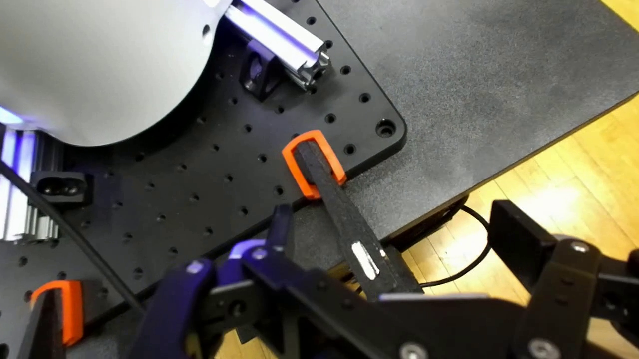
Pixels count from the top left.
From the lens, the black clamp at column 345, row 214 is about 17.9 centimetres away.
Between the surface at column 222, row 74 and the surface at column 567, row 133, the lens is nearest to the surface at column 567, row 133.
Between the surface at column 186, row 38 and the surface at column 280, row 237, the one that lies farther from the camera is the surface at column 186, row 38.
